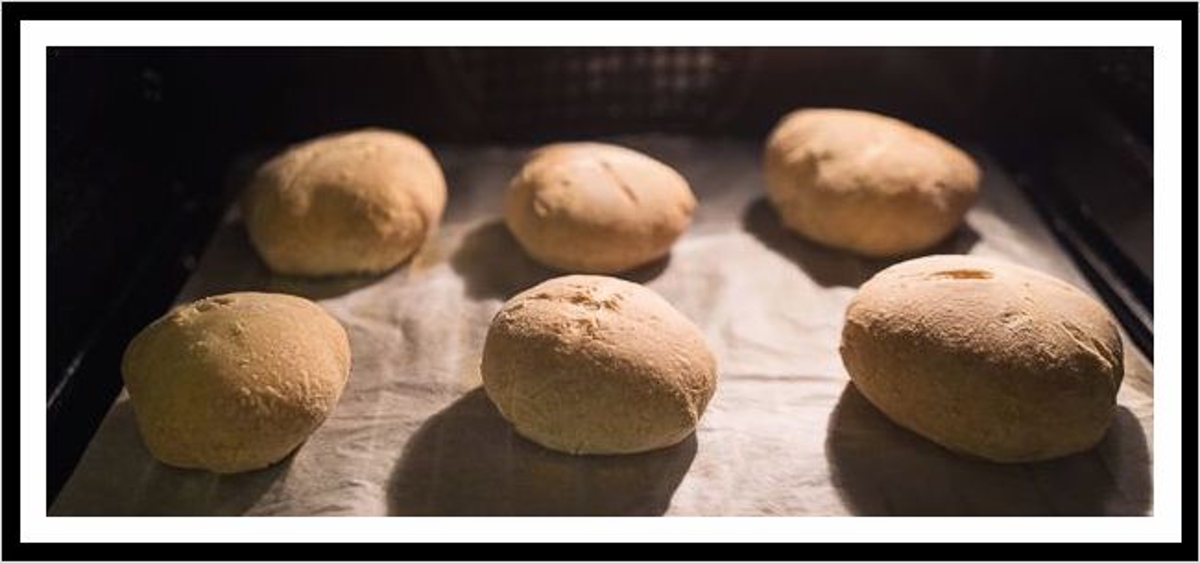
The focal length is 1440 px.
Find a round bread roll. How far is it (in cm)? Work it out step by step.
Location: (986, 357)
Endpoints: (846, 320), (1116, 394)
Apparent size = √((1116 − 846)² + (394 − 320)²) = 280 px
Actual size ≈ 10.0 cm
Distance = focal length × actual size / apparent size = 1440 × 10.0 / 280 = 51.4 cm
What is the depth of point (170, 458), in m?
0.51
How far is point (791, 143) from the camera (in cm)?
66.5
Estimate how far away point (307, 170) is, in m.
0.63
